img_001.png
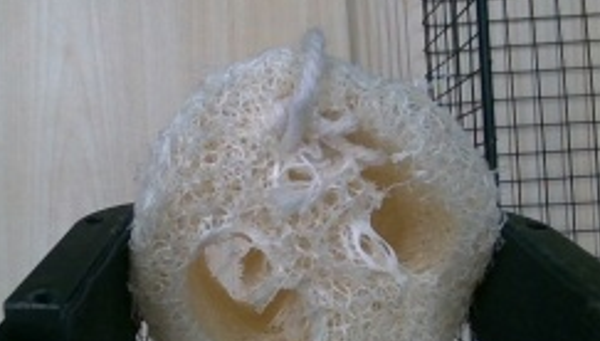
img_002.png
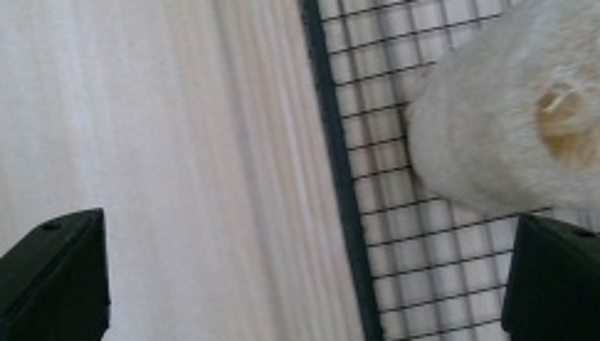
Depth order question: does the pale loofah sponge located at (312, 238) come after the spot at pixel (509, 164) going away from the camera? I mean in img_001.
No.
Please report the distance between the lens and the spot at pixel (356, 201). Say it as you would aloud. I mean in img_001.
Seventy-four millimetres.
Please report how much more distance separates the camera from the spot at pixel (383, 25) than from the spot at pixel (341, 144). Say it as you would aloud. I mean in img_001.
One hundred ninety-seven millimetres.
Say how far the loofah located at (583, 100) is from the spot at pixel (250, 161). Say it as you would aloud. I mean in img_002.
One hundred twenty-one millimetres.
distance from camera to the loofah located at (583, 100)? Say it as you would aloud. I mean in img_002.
One hundred forty-three millimetres.
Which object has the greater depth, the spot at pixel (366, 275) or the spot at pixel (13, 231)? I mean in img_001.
The spot at pixel (13, 231).
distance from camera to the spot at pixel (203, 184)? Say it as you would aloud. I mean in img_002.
Two hundred twenty millimetres.
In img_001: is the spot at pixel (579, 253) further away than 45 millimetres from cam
Yes.
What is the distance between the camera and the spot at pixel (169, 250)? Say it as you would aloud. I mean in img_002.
Two hundred eighteen millimetres.
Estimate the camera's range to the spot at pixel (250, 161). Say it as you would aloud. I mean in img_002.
Two hundred twenty millimetres.
